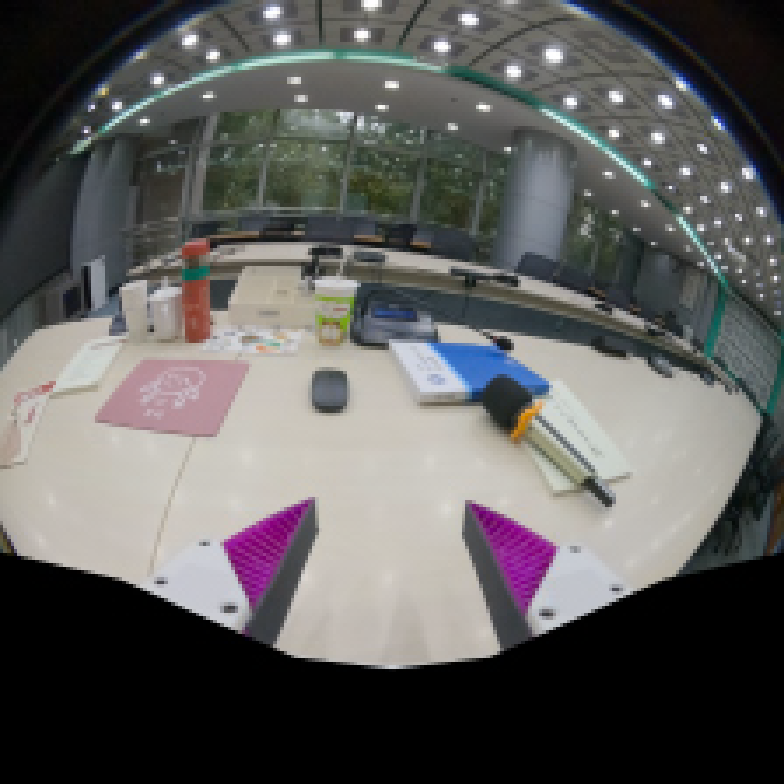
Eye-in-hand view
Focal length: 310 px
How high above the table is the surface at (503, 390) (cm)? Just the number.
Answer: 6.4
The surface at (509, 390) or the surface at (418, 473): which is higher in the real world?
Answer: surface at (509, 390)
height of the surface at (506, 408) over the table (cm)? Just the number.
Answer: 4.7
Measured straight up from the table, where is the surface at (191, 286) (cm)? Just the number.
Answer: 12.6
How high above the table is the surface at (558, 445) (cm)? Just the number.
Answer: 3.9
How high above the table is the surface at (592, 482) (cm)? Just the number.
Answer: 2.9
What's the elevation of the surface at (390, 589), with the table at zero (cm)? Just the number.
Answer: 0.0
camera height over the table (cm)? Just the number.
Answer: 27.5
